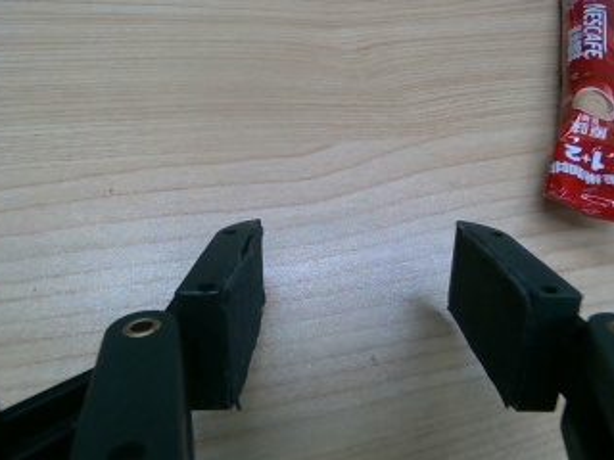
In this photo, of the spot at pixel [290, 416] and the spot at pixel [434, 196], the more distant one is the spot at pixel [434, 196].
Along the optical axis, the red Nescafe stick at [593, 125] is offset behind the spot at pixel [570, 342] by 7 cm.
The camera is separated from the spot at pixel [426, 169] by 14 cm.
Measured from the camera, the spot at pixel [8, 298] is 11 cm away.
